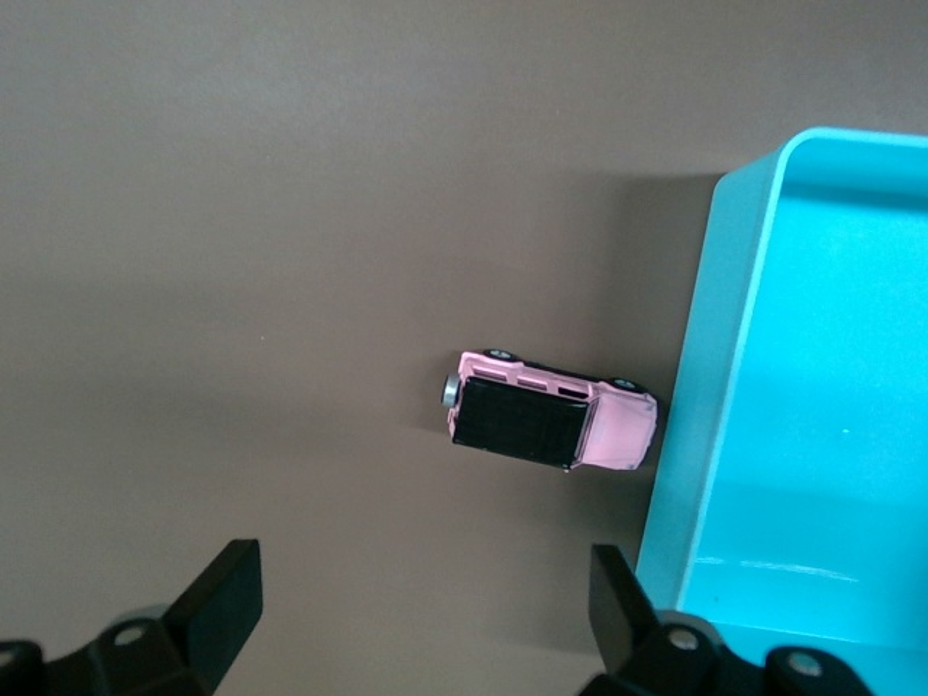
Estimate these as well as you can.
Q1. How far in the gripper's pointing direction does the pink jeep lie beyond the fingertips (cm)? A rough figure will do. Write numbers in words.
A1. Fifteen centimetres

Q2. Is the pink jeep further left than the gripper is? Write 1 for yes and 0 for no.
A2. 0

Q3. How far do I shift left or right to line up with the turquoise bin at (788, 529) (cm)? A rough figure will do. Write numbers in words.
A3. Right twenty-two centimetres

